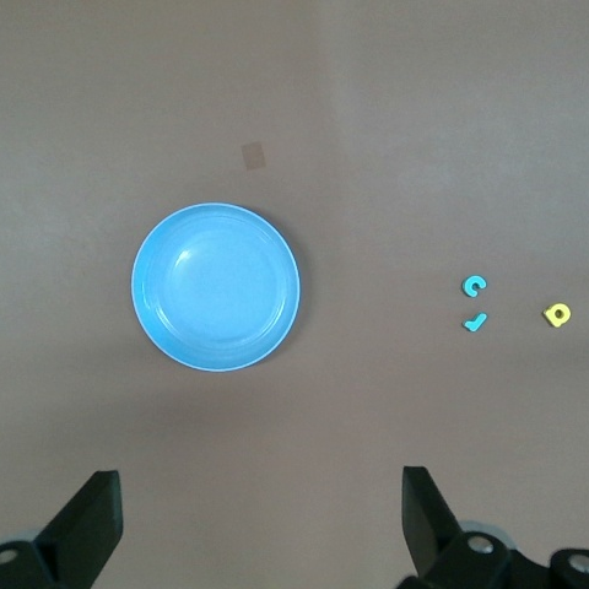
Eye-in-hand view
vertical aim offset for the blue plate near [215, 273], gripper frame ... up 0.058 metres
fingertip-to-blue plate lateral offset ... left 0.086 metres
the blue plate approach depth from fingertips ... 0.415 metres
